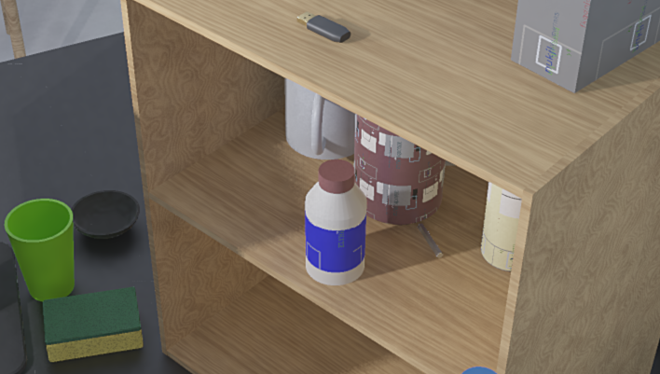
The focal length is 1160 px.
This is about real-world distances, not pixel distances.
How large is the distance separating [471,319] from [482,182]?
18.6 centimetres

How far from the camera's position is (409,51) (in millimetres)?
890

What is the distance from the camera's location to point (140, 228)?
140.0 centimetres

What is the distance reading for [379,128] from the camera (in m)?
0.995

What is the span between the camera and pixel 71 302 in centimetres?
125.4

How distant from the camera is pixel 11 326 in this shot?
4.121ft

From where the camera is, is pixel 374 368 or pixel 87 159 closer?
pixel 374 368

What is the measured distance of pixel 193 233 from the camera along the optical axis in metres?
1.181

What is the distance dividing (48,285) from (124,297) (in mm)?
90

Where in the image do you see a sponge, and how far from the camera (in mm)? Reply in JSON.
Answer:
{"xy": [91, 324], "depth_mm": 1229}

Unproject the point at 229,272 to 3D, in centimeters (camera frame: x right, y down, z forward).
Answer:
(-10.9, 9.3, 126.3)

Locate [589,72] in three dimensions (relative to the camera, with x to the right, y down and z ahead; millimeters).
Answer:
(190, -84, 847)

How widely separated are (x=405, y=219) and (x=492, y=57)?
0.219m

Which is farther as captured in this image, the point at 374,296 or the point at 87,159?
the point at 87,159

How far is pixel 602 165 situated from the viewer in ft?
2.731

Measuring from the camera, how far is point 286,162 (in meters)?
1.135

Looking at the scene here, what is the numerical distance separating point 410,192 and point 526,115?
0.225m

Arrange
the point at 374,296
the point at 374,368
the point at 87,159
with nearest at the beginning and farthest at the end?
the point at 374,296 → the point at 374,368 → the point at 87,159

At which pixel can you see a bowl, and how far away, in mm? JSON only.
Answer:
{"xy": [104, 214], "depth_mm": 1413}

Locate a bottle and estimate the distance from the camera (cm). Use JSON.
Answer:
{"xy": [336, 225], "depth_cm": 95.8}
